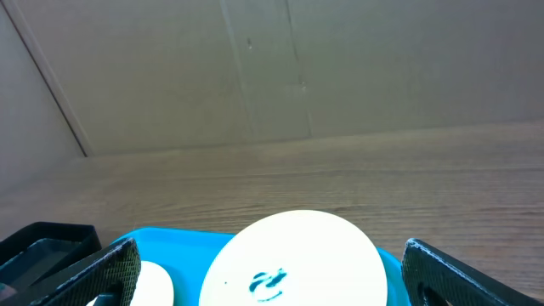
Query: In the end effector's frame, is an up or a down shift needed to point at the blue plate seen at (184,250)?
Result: down
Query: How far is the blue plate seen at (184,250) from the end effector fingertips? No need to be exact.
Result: 34 centimeters
